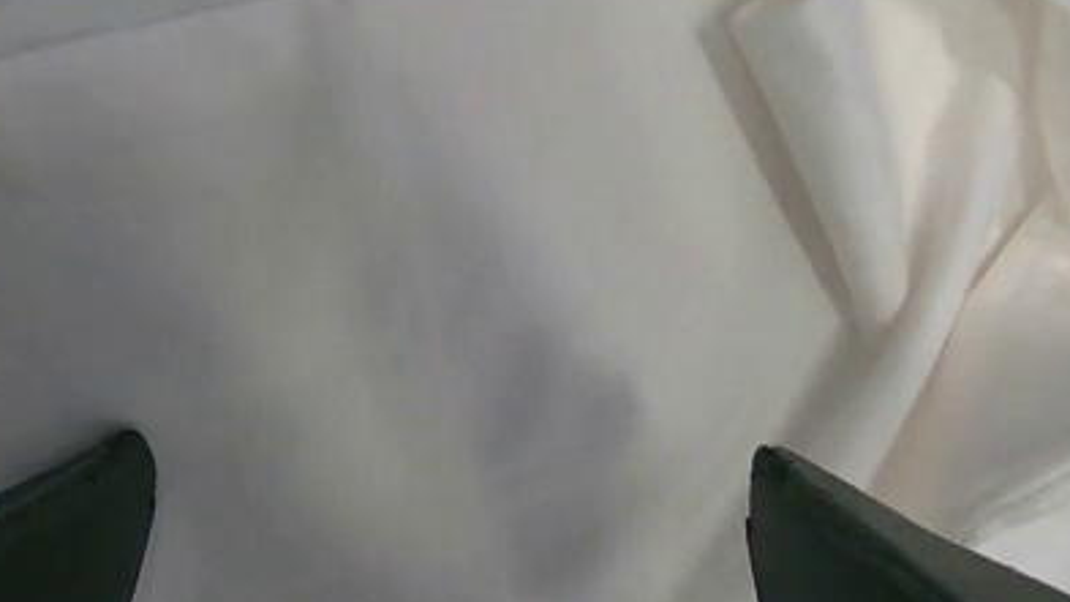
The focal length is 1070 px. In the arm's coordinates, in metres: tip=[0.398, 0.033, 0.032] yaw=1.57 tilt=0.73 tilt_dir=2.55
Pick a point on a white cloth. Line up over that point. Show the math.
White cloth: at (404, 202)
Spot straight below the gripper: (381, 413)
Error right in the image ≈ 0.004 m
Error up in the image ≈ 0.034 m
Image right, in the arm's axes = (cos(yaw), sin(yaw)) = (cos(1.57), sin(1.57)) = (0.001, 1.000)
Image up, in the arm's axes = (-sin(yaw), cos(yaw)) = (-1.000, 0.001)
Move = error right × image right + error up × image up = 0.004 × (0.001, 1.000) + 0.034 × (-1.000, 0.001) = (-0.034, 0.004) m
Target = tip + move = (0.398, 0.033) + (-0.034, 0.004) = (0.364, 0.037) m
Length of the move = √((-0.034)² + 0.004²) = 0.034 m
Lined up before moving (within 0.02 m)? 0.034 ≥ 0.02, so no
